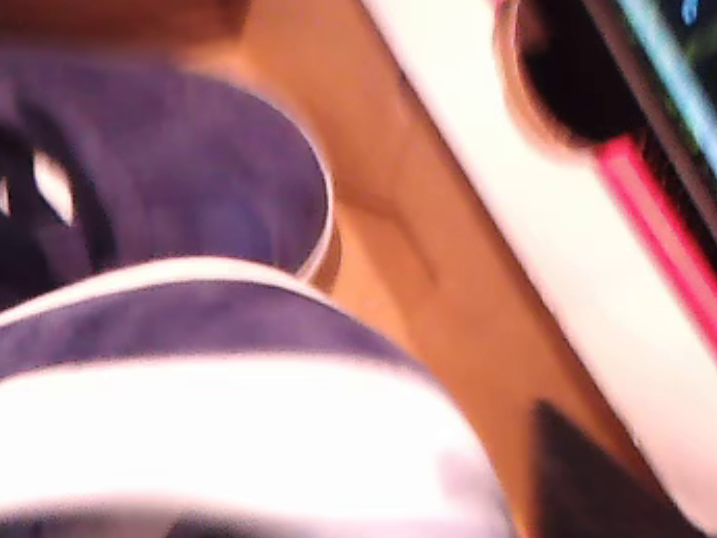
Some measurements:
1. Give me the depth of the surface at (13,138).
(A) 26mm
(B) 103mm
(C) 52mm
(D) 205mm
(D) 205mm
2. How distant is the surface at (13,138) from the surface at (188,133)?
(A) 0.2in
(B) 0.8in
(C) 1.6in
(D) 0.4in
(C) 1.6in
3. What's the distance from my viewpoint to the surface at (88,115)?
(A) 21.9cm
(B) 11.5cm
(A) 21.9cm
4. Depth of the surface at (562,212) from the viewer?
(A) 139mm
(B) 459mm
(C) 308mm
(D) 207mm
(D) 207mm
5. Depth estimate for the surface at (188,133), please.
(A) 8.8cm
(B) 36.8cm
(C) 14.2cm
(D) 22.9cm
(D) 22.9cm
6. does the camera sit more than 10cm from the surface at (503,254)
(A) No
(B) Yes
(B) Yes
